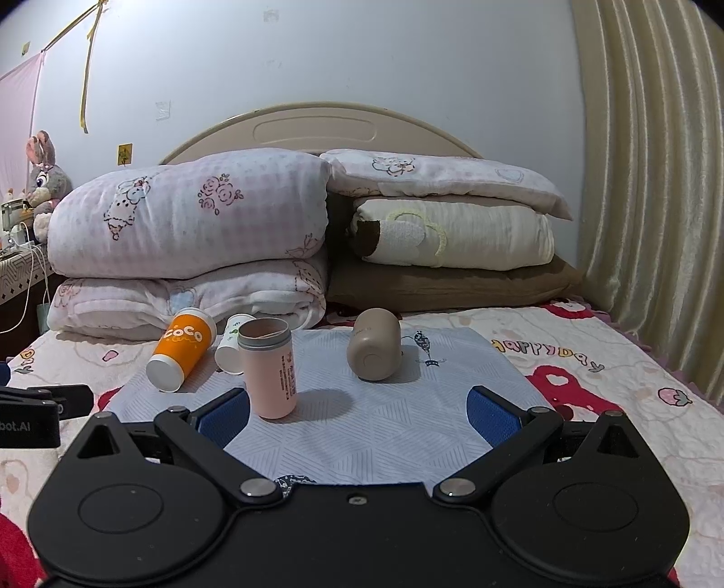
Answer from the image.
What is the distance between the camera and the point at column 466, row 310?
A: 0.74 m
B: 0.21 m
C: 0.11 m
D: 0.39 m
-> A
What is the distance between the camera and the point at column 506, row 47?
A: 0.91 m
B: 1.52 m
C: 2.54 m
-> A
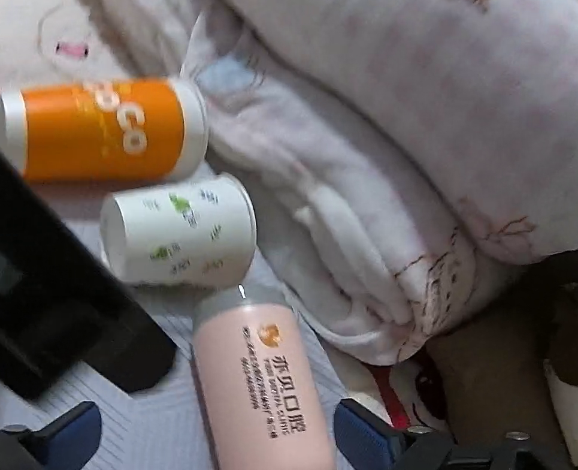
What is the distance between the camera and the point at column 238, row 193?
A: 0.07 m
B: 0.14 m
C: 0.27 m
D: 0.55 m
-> C
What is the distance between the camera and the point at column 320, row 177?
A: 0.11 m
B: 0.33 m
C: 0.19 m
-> B
